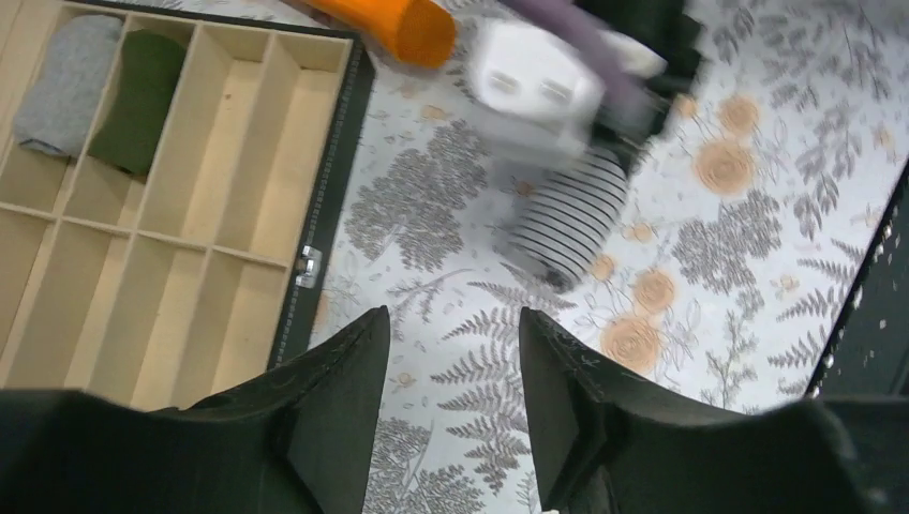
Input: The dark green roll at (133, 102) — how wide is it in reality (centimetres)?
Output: 3.9 centimetres
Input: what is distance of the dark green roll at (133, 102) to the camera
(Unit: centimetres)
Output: 32.7 centimetres
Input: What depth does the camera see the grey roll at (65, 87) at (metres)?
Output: 0.327 metres
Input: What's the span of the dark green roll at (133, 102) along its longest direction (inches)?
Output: 4.0 inches
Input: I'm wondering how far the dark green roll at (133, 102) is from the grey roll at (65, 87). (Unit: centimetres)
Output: 4.9 centimetres
